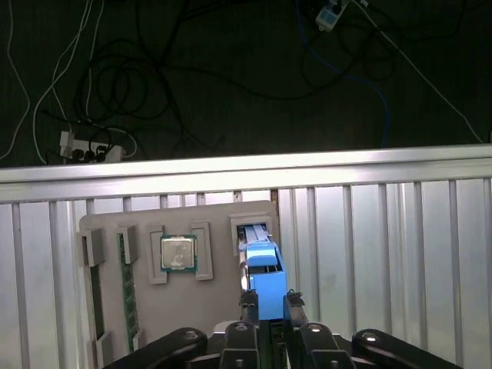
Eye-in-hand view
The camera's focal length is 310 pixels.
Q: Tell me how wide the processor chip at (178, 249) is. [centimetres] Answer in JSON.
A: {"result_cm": 3.5}
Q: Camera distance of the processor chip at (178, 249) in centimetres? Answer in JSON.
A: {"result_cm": 30.6}
